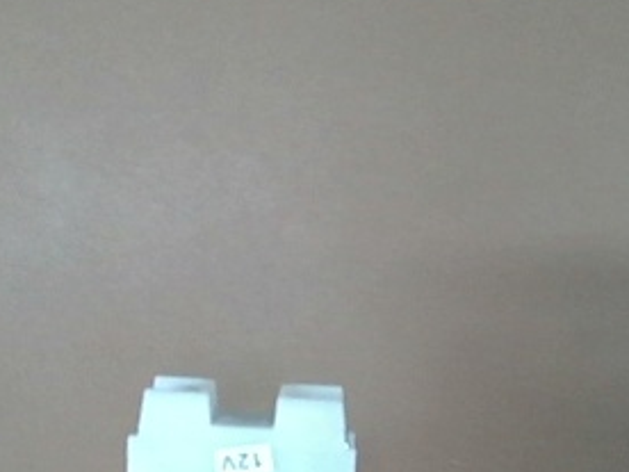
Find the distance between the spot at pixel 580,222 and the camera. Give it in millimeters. about 421 mm
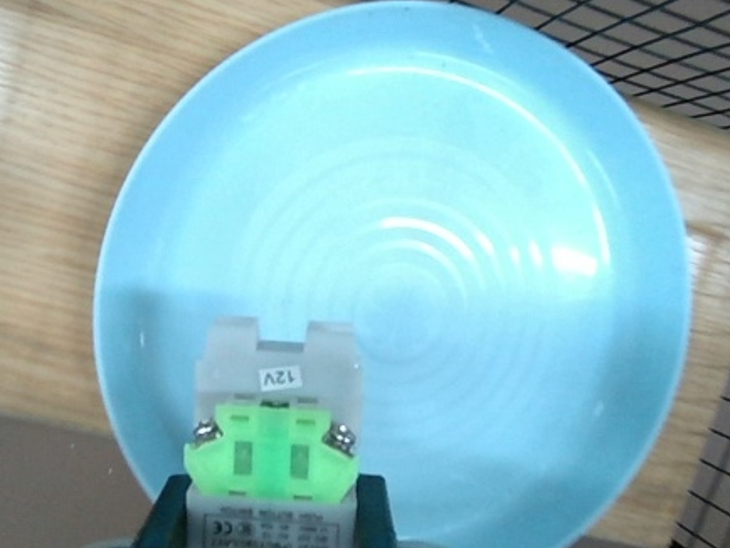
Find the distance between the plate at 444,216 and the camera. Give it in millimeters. about 207 mm
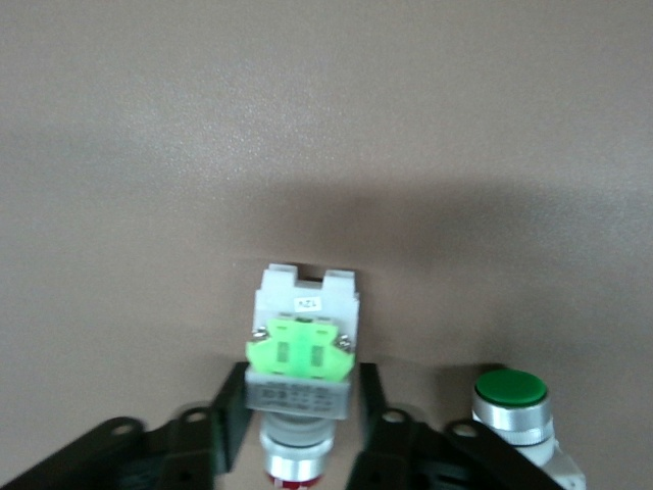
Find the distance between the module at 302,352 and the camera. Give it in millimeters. about 140 mm
